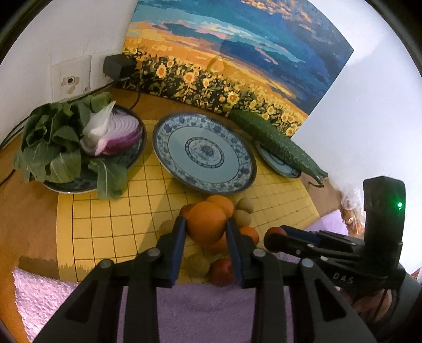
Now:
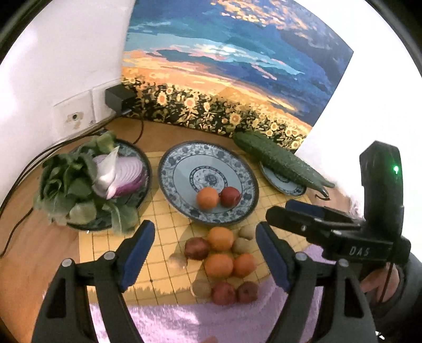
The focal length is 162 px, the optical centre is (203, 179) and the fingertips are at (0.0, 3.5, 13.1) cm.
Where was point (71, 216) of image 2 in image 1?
[51, 170]
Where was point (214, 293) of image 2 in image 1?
[213, 271]
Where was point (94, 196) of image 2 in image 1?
[81, 149]
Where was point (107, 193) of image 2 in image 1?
[96, 147]
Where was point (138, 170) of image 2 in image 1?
[134, 126]
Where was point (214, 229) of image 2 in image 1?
[211, 197]
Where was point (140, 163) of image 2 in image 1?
[136, 120]
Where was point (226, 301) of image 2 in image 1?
[227, 282]
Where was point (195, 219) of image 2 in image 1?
[191, 186]
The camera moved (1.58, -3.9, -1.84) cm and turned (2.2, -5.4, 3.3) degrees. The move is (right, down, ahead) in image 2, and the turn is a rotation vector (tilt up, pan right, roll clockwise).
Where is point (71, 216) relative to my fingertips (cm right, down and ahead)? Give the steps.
In image 1: (51, 170)
Lens distortion: too large to triangulate
Depth by eye: about 13.4 cm
Right of the camera: about -15.1 cm
Down from the camera: about 4.2 cm
Offset = (right, down, depth) - fingertips = (-15.1, 4.2, 13.4) - (0.0, 3.5, 13.1) = (-15.1, 0.7, 0.3) cm
Would the fingertips close on that exact spot? no
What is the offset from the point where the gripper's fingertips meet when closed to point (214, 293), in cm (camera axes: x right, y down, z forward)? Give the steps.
In image 1: (213, 271)
Lens distortion: noticeable, but triangulation still works here
With the camera's turn undone = (213, 271) rotated by (-2.2, 5.4, -3.3) degrees = (235, 279)
Shift in x = 235 - 214 = 21 px
Pixels from centre = 235 - 203 = 32 px
Depth = (focal length * move right - pixels from centre * move ahead) / shift = (162 * 1.58 - 32 * (-1.84)) / 21 = (255.96 - (-58.88)) / 21 = 314.84 / 21 = 15.0 cm
Right of the camera: about 1.2 cm
Down from the camera: about 12.8 cm
Offset = (right, down, depth) - fingertips = (1.2, 12.8, 15.0) - (0.0, 3.5, 13.1) = (1.2, 9.3, 1.9) cm
Would the fingertips close on that exact spot? no
